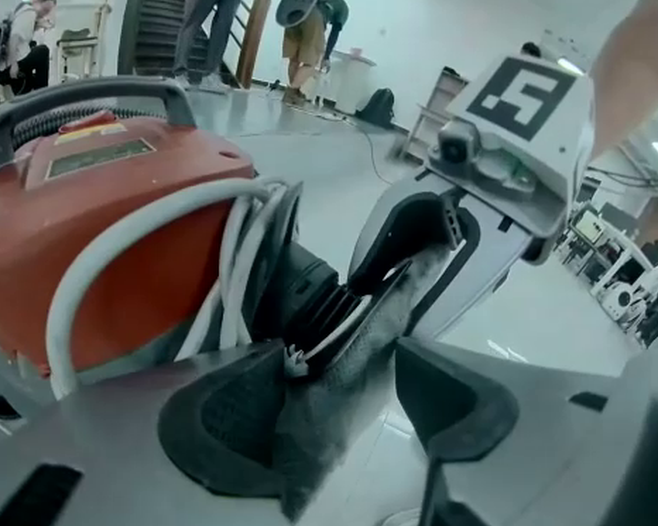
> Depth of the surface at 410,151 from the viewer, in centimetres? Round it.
246 cm.
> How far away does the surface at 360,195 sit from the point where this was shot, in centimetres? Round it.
120 cm.
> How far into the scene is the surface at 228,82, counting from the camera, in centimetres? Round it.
179 cm.
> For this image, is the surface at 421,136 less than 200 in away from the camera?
Yep.
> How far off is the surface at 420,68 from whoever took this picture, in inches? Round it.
75 in.
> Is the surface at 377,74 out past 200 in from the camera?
Nope.
